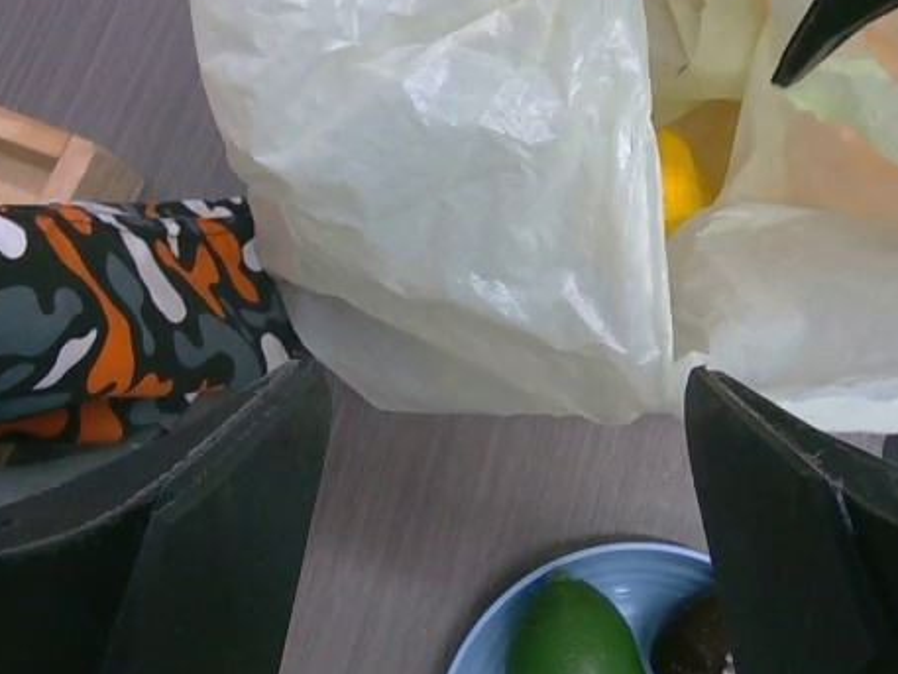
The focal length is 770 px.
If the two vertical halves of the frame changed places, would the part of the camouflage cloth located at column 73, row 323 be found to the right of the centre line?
Yes.
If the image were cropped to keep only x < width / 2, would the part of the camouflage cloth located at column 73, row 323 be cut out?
No.
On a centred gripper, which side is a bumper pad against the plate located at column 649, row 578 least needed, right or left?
Left.
